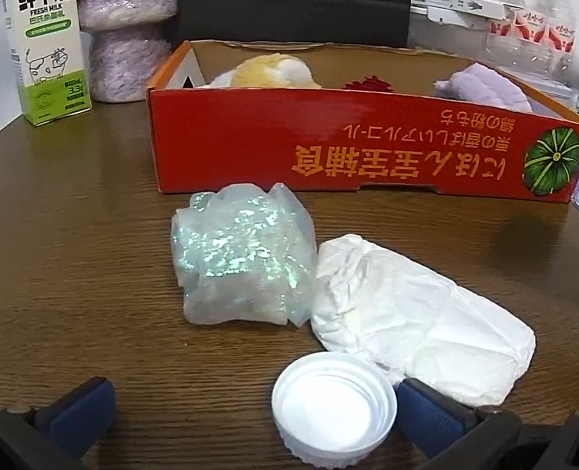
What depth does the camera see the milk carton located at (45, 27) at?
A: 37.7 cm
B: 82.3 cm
A: 37.7 cm
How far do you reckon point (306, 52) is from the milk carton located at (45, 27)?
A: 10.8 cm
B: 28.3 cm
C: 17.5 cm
B: 28.3 cm
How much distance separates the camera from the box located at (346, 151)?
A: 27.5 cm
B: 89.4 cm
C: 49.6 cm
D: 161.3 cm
A: 27.5 cm
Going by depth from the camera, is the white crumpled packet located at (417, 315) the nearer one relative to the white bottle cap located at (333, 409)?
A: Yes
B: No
B: No
